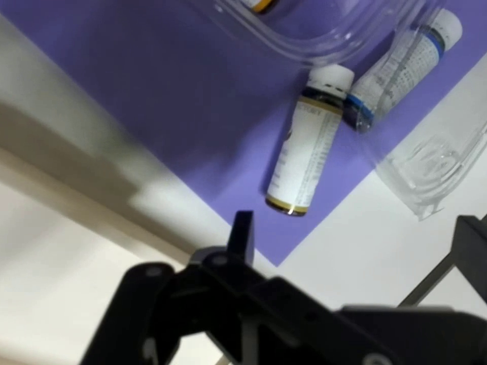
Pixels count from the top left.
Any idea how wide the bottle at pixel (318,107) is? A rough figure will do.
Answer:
1 inch
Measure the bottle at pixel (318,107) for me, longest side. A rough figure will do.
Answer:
3 inches
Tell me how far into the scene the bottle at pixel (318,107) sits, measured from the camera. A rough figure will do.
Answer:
7 inches
